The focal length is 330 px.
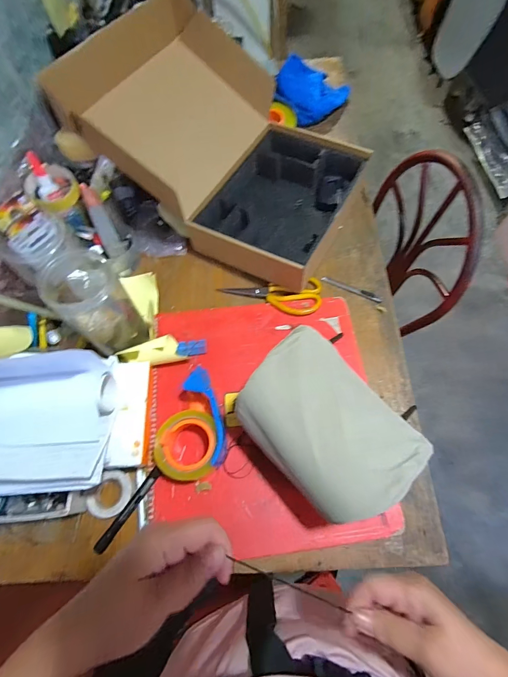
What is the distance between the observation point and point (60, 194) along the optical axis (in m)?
0.634

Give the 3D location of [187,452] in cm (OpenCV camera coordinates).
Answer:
(-10.7, 18.3, 54.5)

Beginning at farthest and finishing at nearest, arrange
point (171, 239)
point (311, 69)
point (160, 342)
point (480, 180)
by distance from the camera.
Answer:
point (480, 180), point (311, 69), point (171, 239), point (160, 342)

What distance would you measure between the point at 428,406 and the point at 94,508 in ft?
3.709

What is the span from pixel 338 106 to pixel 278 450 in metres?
0.885

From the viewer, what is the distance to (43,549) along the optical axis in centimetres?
50.7

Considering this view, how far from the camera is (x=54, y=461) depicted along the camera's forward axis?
0.433m

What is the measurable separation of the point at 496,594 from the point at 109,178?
157.4 cm

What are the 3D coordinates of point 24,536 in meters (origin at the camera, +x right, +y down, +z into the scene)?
(-0.337, 0.291, 0.506)

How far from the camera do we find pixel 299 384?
0.449 meters

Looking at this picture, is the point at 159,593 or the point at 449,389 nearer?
the point at 159,593

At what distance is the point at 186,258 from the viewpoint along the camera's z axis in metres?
0.717

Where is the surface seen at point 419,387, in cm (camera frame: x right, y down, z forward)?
(64.3, 18.7, 126.2)

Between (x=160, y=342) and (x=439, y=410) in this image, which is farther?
(x=439, y=410)

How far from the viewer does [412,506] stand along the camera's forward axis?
0.503 m

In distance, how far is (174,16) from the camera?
684 mm

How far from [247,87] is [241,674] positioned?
935 mm

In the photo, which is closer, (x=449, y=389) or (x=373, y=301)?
(x=373, y=301)

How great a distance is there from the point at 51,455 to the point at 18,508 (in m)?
0.128

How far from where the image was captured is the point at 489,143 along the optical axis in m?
1.616

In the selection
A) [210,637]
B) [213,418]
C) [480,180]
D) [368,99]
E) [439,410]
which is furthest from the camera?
[368,99]

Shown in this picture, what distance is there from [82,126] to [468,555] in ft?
5.036

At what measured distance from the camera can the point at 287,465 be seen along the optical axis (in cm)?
42.6
